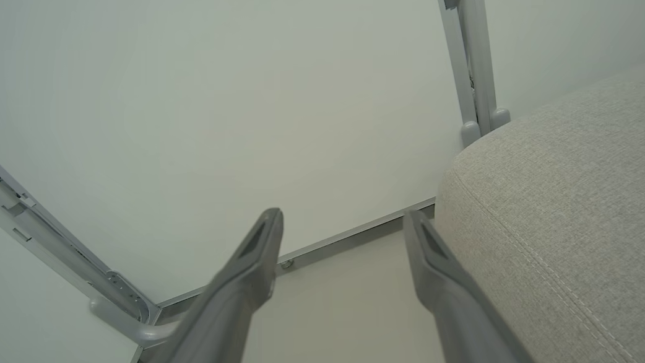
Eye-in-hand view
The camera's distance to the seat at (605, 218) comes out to 0.22 meters.
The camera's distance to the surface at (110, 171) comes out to 0.67 meters.
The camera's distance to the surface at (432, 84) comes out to 0.61 meters.
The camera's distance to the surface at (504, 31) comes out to 0.57 meters.
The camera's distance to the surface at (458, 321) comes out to 0.07 meters.
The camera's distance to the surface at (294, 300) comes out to 0.76 meters.
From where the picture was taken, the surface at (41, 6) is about 0.51 meters away.
